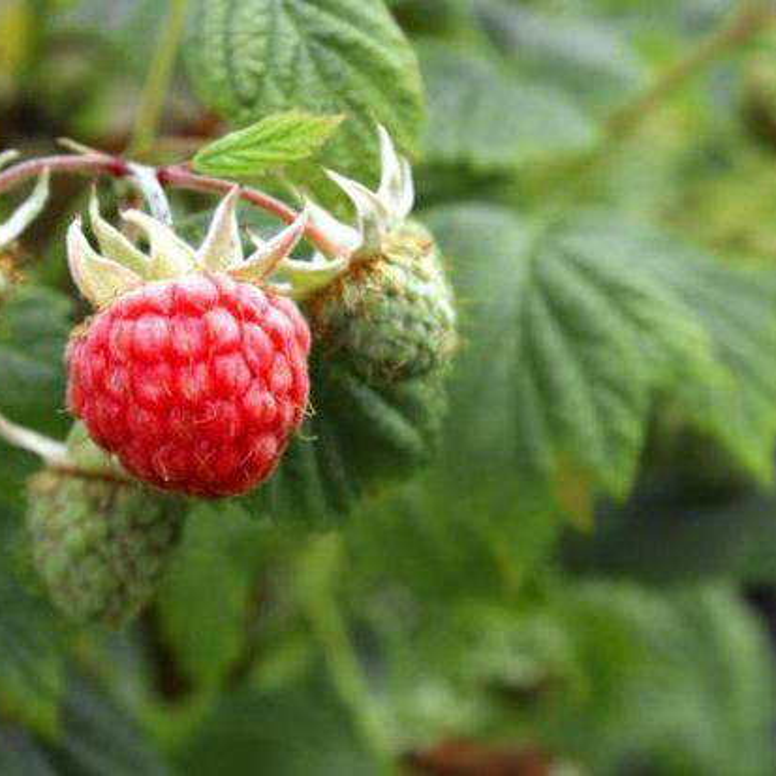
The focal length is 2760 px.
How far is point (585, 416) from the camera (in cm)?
28.2
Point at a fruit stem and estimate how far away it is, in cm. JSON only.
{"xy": [162, 175], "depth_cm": 23.0}
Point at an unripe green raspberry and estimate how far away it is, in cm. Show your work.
Location: (378, 284)
Opposite edges: (380, 128), (391, 384)
Apparent size = √((391 - 380)² + (384 - 128)²) = 256 px
True size ≈ 2.1 cm
Distance from the camera = focal length · true size / apparent size = 2760 · 2.1 / 256 = 22.6 cm
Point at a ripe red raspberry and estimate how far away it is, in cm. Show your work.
Location: (192, 382)
Opposite edges: (68, 384), (307, 380)
Apparent size = √((307 - 68)² + (384 - 380)²) = 239 px
True size ≈ 1.9 cm
Distance from the camera = focal length · true size / apparent size = 2760 · 1.9 / 239 = 21.9 cm
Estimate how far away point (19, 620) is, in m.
0.261
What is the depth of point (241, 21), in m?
0.245
